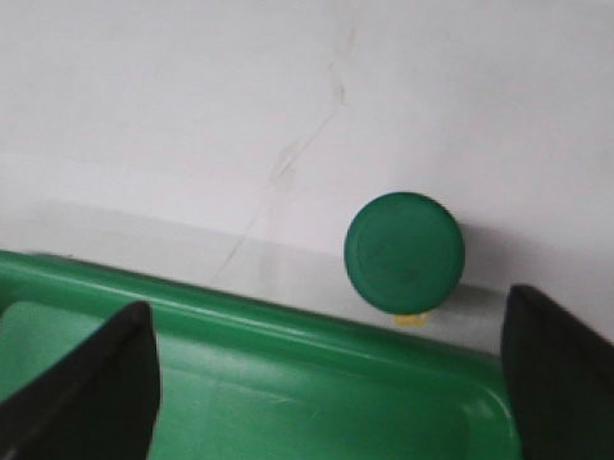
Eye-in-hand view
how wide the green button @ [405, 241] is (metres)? 0.04 metres
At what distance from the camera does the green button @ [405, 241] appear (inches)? 8 inches
